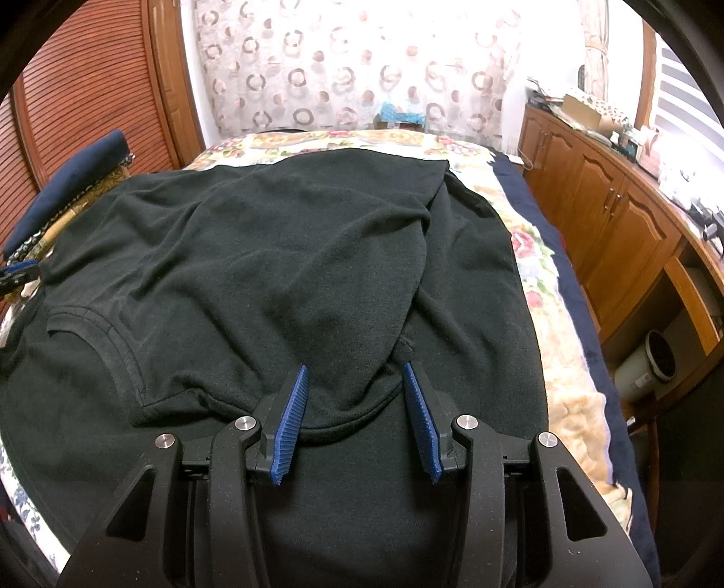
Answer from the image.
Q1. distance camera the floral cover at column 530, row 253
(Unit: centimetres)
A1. 58.6 centimetres

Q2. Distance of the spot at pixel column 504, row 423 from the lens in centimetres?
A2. 10.0 centimetres

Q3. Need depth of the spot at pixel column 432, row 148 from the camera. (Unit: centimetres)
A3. 104.8 centimetres

